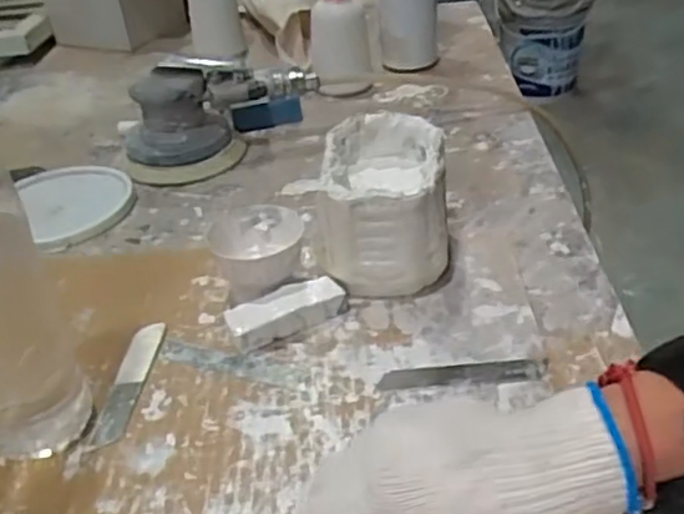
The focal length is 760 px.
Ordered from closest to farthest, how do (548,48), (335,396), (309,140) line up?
(335,396), (309,140), (548,48)

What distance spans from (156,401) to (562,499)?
0.252m

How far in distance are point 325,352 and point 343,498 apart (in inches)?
6.99

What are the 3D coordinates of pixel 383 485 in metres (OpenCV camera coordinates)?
(0.016, 0.086, 0.286)

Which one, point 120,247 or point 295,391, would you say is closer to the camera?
point 295,391

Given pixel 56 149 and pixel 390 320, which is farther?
pixel 56 149

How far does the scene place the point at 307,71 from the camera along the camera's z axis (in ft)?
2.878

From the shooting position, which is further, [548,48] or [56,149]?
[548,48]

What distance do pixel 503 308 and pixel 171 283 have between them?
0.235 m

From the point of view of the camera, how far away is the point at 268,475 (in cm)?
39.1

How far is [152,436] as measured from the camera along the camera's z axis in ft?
1.375

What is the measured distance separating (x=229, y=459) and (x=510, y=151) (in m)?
0.398

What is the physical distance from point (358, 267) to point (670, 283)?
1.470 m

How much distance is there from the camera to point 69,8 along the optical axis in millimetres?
1006

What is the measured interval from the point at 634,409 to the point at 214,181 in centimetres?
45.9

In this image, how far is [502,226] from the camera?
576 millimetres

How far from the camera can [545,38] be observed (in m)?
2.511

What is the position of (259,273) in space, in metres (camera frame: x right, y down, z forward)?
(-0.052, 0.011, 0.481)

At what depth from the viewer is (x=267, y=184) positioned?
2.174 feet

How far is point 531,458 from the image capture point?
28.0 centimetres

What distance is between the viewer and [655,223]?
1.887 metres

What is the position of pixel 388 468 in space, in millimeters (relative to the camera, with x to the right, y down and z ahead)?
(18, 81, 290)

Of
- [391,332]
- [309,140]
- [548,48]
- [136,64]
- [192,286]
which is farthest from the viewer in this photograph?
[548,48]
